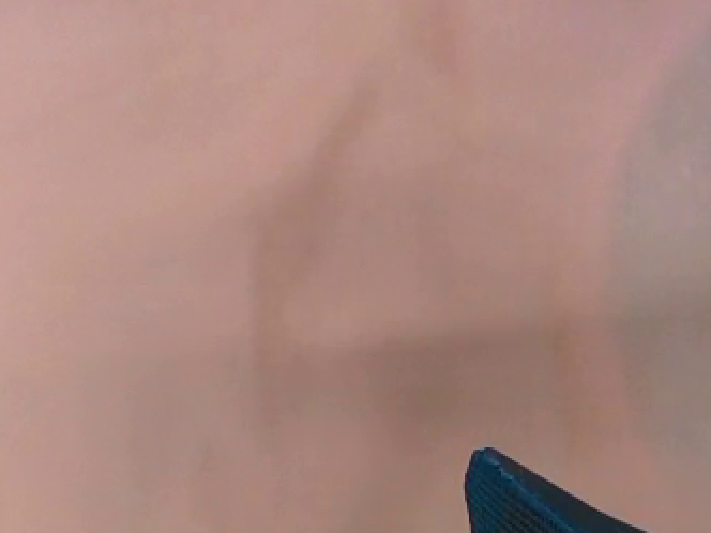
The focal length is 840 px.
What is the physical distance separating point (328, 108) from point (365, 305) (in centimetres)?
5.5

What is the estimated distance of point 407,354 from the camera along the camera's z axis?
235 mm

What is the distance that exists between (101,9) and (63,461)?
0.453ft

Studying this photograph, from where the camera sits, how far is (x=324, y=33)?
0.778 ft

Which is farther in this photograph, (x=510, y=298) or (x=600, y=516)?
(x=510, y=298)

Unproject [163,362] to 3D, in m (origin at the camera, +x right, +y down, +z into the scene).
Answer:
(-0.058, 0.029, 0.247)

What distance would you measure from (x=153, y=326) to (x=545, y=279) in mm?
112

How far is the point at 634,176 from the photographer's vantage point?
225 mm

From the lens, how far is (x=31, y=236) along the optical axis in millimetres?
254

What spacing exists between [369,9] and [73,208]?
4.07 inches

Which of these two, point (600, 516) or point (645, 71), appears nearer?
point (600, 516)

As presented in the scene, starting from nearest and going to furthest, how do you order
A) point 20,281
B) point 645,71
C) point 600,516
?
point 600,516 < point 645,71 < point 20,281

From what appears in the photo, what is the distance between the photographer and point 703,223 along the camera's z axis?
0.728 feet

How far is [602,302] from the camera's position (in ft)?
0.74

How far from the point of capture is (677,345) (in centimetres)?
22.3

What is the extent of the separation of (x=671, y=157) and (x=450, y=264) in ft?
0.20

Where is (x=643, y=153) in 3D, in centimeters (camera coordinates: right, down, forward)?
(7.1, -2.8, 22.4)

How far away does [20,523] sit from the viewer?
25.7 centimetres

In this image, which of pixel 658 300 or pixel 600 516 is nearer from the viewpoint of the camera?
pixel 600 516

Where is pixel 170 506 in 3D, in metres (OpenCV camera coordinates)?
(-0.057, 0.073, 0.248)

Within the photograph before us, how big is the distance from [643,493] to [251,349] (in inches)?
4.43

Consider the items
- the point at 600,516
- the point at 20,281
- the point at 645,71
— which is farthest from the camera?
the point at 20,281

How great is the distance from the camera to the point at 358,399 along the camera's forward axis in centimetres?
23.7
